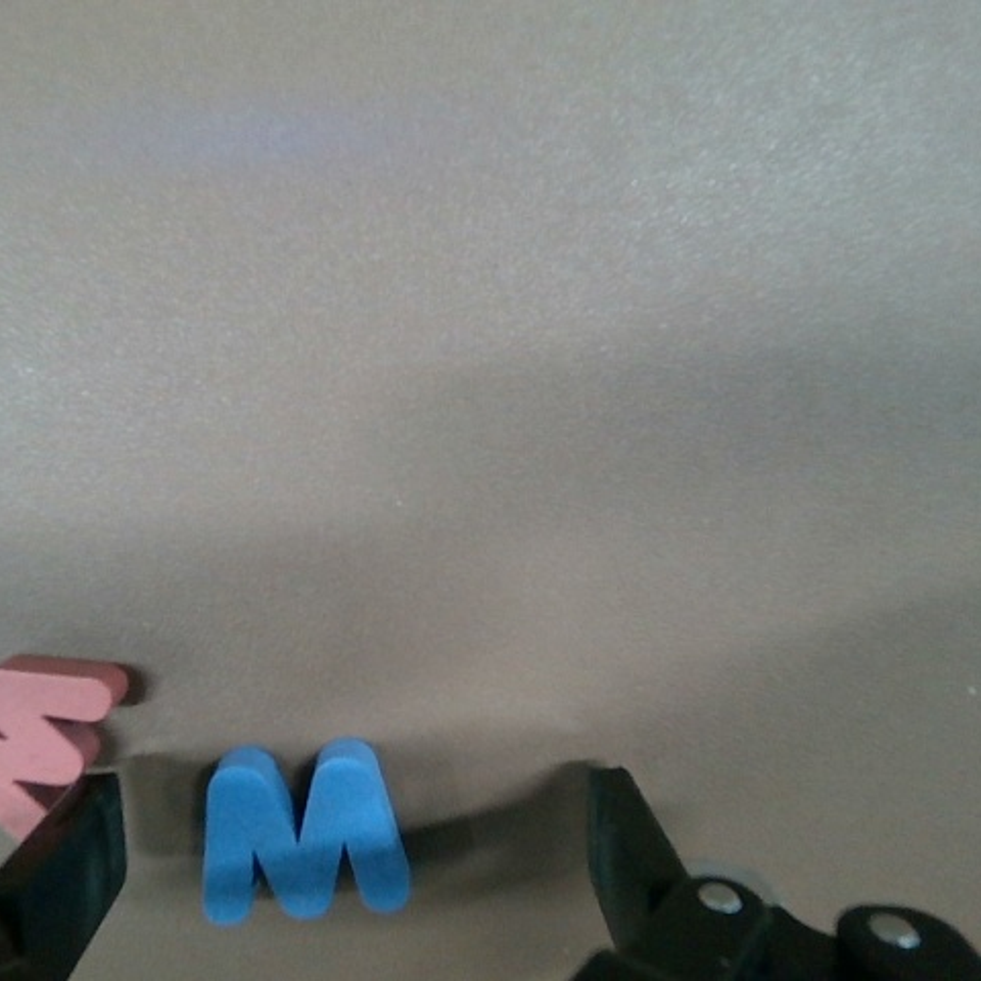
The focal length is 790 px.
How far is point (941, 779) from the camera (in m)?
0.149
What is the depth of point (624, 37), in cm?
13.4
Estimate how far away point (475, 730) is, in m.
0.150
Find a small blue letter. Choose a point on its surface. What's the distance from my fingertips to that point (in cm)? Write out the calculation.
Where the fingertips would meet: at (357, 781), depth: about 16.4 cm
Small blue letter: at (248, 798), depth: about 14.4 cm
Forward = object depth - fingertip depth = 14.4 - 16.4 = -2.0 cm
Right of the fingertips: about -1.9 cm
Down from the fingertips: about -0.4 cm
Distance = sqrt(forward^2 + right^2 + down^2) = sqrt((-2.0)^2 + (-1.9)^2 + (-0.4)^2) = 2.8 cm
